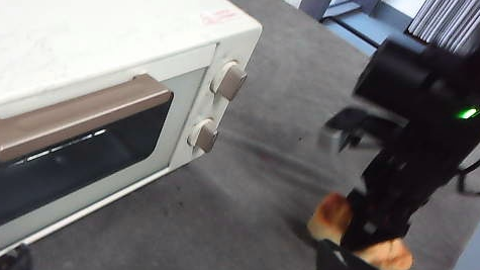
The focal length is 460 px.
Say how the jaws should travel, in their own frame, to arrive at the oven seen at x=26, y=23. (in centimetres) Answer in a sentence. The fingertips will meet the oven after a gripper-frame move of 10.5 cm to the left, 3.8 cm up and 22.6 cm forward.
